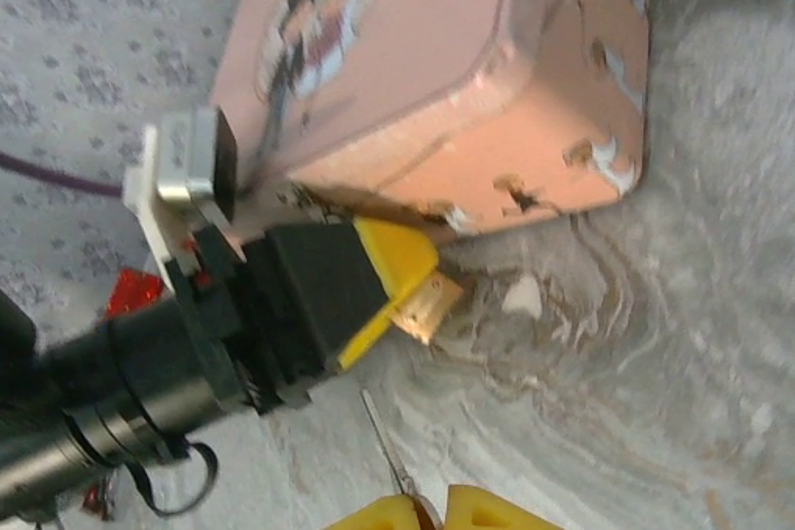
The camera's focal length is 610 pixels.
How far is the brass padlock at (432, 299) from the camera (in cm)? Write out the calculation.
Actual span ≈ 3.0 cm
Endpoints: (408, 333), (449, 278)
Span in the image = √((449 − 408)² + (333 − 278)²) = 69 px
Distance from the camera = focal length × actual span ÷ span in the image = 610 × 3.0 ÷ 69 = 26.5 cm
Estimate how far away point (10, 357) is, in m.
0.201
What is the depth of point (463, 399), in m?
0.266
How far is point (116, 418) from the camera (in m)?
0.222
